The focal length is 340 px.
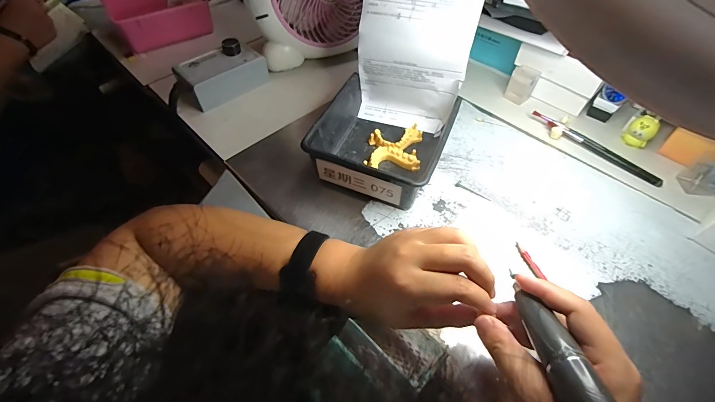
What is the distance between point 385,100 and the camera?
1.733ft

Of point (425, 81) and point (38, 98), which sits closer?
point (425, 81)

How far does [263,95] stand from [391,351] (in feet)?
1.61

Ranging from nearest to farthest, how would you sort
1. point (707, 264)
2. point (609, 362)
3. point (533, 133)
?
1. point (609, 362)
2. point (707, 264)
3. point (533, 133)

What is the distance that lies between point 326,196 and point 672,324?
0.40 metres

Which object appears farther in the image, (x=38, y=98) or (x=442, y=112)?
(x=38, y=98)

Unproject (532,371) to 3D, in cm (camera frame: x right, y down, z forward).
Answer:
(11.6, 11.3, 22.3)

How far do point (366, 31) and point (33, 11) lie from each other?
75.5 cm

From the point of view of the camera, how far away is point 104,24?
70.9 centimetres

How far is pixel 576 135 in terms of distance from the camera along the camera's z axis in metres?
0.50

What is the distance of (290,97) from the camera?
2.043ft

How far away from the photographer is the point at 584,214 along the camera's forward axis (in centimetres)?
42.4

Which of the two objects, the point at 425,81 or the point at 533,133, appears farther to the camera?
the point at 533,133

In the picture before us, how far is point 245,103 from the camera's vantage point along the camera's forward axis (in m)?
0.59

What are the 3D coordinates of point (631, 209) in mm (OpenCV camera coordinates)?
(352, 11, 431)

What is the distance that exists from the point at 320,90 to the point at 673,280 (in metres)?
0.58

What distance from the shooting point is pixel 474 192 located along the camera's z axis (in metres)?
0.45

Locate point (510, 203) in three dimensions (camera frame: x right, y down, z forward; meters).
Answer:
(0.199, 0.004, 0.436)

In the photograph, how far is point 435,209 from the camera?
43.1cm

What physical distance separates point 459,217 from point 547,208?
11.6 cm

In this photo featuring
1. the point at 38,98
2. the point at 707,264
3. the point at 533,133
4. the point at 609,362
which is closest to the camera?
the point at 609,362

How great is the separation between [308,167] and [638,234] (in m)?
0.43

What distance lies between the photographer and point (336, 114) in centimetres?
46.8
